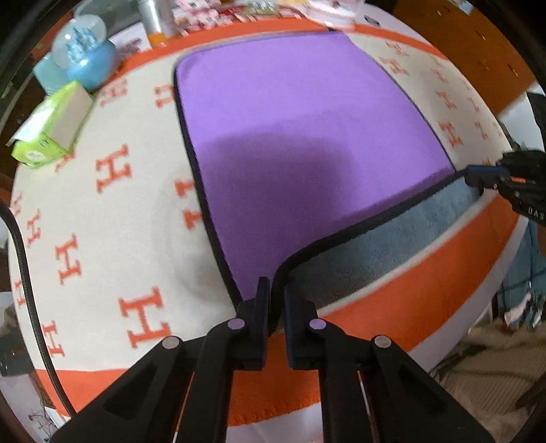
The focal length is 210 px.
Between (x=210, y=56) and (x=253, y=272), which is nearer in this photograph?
(x=253, y=272)

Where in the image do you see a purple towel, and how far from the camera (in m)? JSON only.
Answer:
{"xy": [300, 136], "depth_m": 0.172}

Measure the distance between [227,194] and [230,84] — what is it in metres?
0.131

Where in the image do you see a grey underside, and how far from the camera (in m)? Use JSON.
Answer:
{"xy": [392, 234], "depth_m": 0.162}

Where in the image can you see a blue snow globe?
(85, 51)

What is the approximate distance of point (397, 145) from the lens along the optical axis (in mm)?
180

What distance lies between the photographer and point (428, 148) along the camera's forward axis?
7.29 inches

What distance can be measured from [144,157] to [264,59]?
0.181 metres

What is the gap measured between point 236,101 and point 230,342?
0.660ft

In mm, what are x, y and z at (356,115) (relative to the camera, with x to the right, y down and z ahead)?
(89, -121, 183)

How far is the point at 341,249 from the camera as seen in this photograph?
156 millimetres

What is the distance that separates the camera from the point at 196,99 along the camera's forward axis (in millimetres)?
175

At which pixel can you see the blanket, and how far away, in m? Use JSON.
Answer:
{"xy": [102, 211], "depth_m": 0.151}

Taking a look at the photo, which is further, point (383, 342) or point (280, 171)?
point (280, 171)

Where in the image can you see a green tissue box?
(51, 129)

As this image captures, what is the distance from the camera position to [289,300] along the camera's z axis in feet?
0.313

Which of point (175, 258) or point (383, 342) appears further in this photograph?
point (175, 258)

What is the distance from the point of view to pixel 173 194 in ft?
0.520

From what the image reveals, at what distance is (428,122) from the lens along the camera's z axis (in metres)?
0.197

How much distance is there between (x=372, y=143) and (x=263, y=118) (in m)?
0.108

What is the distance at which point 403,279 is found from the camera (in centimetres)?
15.5

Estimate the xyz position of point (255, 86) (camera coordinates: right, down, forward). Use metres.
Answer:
(-0.017, -0.151, 0.182)
